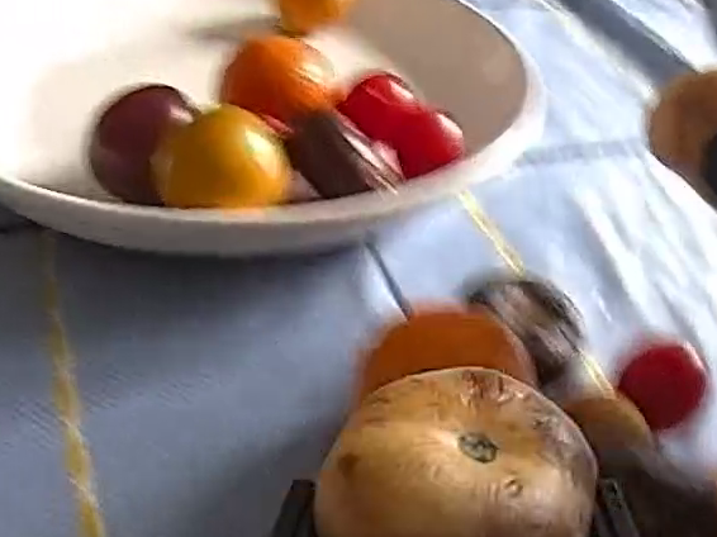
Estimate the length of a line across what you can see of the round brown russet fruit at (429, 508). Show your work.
True span ≈ 3.9 cm
Opposite edges: (314, 508), (594, 508)
Span in the image = 594 - 314 = 280 px
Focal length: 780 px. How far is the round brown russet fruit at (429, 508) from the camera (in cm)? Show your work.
Depth = focal length × true span / span in the image = 780 × 3.9 / 280 = 10.9 cm
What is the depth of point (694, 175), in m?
0.199
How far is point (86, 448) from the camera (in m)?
0.187
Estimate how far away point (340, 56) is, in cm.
36.2
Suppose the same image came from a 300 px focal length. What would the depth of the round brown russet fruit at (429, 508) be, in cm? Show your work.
Depth = focal length × true span / span in the image = 300 × 3.9 / 280 = 4.2 cm
